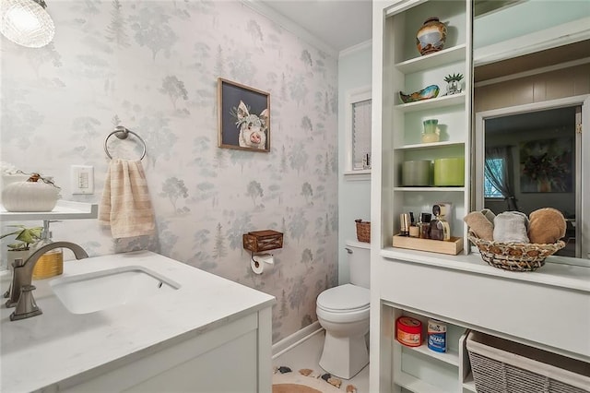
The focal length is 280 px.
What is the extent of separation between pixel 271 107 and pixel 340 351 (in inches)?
68.0

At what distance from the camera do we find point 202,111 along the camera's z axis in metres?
1.59

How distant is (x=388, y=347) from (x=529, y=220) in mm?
982

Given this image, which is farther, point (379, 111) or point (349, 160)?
point (349, 160)

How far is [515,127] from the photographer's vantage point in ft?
4.33

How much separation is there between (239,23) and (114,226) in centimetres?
142

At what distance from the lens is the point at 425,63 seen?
1558mm

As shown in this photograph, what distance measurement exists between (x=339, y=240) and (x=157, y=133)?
69.2 inches

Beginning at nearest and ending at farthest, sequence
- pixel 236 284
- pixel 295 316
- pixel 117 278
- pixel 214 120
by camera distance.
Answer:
1. pixel 236 284
2. pixel 117 278
3. pixel 214 120
4. pixel 295 316

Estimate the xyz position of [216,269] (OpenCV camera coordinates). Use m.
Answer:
(-0.48, 0.44, 1.67)

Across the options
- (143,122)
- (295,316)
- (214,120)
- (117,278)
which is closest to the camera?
(117,278)

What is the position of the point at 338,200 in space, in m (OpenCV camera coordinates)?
(0.40, 0.04, 2.55)

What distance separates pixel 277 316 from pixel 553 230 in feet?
5.44

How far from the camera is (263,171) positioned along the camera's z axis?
75.7 inches

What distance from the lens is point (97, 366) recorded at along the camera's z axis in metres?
0.50

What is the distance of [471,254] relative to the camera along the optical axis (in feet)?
4.57

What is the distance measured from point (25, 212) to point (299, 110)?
1793mm

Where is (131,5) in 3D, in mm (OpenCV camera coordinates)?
(-778, -906, 1313)

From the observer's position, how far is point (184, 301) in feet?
2.53

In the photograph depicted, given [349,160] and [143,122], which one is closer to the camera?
[143,122]

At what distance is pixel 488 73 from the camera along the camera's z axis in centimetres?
137

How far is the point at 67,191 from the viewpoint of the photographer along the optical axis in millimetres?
1147
